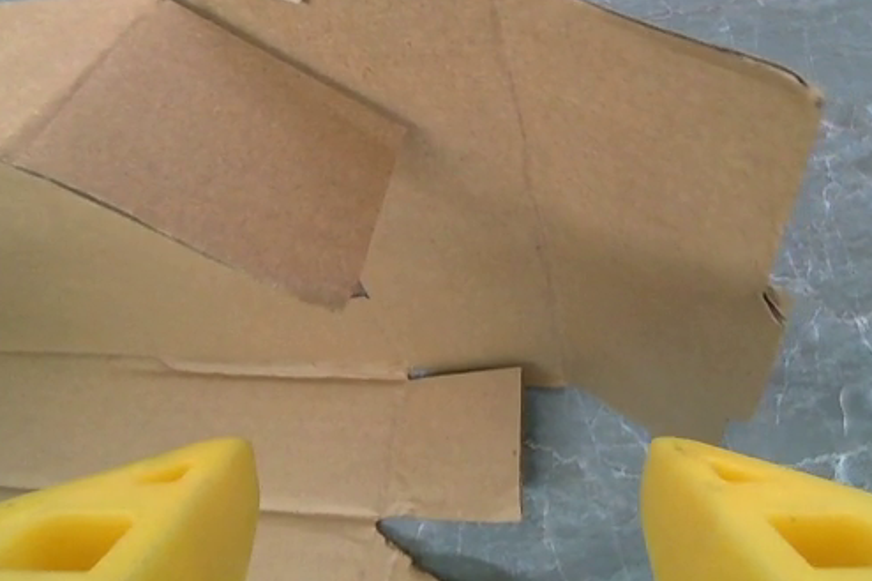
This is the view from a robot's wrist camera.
lateral offset of the cardboard at (182, 212) from the gripper fingers? Report lengths in centimetres. Just the number. Use signs: + is left.
Answer:
4
Along the viewing direction, how far away is the cardboard at (182, 212)? Report lengths in centimetres. Just the number.
Answer:
10
